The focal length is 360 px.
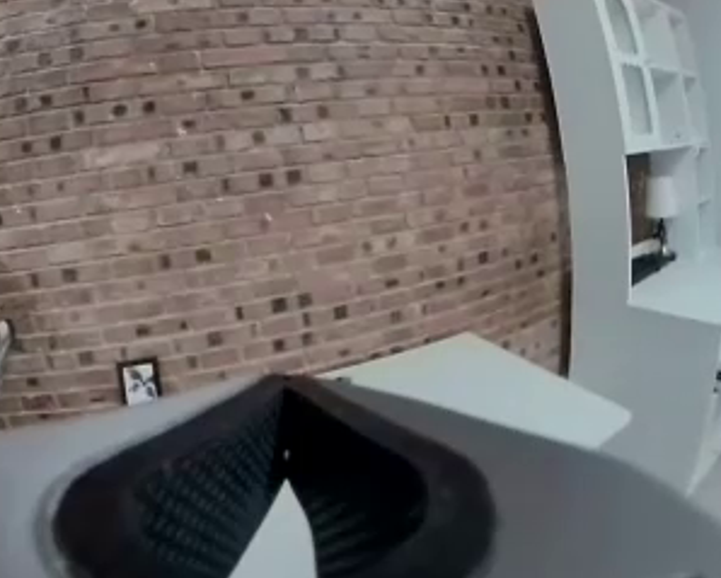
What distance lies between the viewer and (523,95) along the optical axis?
1200 millimetres

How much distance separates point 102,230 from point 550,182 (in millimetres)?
1519

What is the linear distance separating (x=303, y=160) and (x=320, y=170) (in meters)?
0.055

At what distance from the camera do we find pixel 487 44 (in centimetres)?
109.4

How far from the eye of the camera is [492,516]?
0.057 meters

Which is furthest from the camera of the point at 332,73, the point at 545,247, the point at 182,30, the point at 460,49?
the point at 545,247

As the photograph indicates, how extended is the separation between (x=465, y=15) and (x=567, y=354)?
142.5 centimetres

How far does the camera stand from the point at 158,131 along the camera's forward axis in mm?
767

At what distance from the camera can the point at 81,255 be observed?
2.511 feet

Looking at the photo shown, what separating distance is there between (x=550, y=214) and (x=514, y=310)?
397mm

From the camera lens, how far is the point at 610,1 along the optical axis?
918mm

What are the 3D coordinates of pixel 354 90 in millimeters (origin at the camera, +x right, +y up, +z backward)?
(-5, 563, -946)

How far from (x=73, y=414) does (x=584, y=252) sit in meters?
1.746

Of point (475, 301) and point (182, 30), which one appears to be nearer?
point (182, 30)

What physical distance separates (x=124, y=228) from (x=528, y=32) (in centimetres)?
156.7

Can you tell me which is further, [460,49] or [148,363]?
[460,49]

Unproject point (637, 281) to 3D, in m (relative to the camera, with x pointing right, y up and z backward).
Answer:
(1.096, -0.018, -1.330)

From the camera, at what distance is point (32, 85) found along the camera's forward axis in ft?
1.965

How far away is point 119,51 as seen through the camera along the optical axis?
0.670 metres

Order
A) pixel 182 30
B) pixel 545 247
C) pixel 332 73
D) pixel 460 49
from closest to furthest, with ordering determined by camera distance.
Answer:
1. pixel 182 30
2. pixel 332 73
3. pixel 460 49
4. pixel 545 247

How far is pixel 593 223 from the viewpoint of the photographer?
4.018 ft

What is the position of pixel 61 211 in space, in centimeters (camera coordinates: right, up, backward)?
(-74.2, 16.1, -71.8)

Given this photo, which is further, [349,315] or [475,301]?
[475,301]
